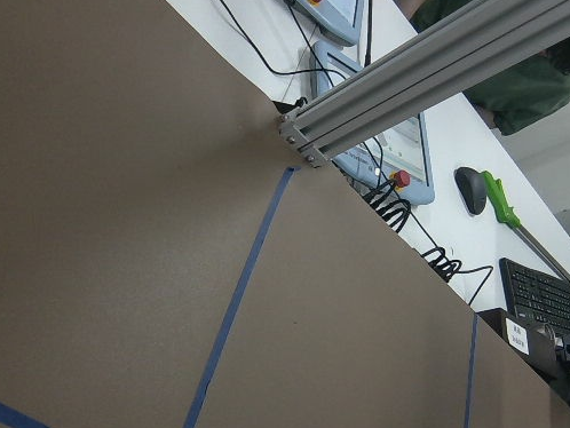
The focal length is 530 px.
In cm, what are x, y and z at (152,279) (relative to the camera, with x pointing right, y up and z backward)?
(-10.7, -5.4, -43.4)

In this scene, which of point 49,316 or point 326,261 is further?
point 326,261

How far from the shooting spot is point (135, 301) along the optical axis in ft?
1.369

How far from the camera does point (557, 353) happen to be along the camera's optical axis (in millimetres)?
1154

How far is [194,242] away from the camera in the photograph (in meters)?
0.475

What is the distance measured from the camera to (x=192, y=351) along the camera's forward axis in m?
0.438

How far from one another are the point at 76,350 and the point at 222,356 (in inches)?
4.97

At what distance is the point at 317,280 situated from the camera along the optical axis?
571 millimetres

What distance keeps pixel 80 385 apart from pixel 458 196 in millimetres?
916

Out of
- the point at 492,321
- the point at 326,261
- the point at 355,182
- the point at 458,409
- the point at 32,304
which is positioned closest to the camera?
the point at 32,304

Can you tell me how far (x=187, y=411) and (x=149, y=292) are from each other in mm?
99

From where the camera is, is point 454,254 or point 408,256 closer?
point 408,256

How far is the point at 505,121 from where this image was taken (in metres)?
1.617

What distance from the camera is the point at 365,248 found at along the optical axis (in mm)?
649

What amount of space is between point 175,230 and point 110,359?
0.407 feet

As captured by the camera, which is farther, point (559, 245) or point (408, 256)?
point (559, 245)

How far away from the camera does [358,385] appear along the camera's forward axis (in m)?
0.564

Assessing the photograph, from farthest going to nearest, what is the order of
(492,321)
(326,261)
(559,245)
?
1. (559,245)
2. (492,321)
3. (326,261)

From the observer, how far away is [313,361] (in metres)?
0.528

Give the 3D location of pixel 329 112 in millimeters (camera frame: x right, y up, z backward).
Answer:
(46, 105, -557)

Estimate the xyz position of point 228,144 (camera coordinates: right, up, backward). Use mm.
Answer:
(-57, 70, -543)

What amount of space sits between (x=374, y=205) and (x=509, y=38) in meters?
0.376

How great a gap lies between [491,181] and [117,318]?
1.026 m
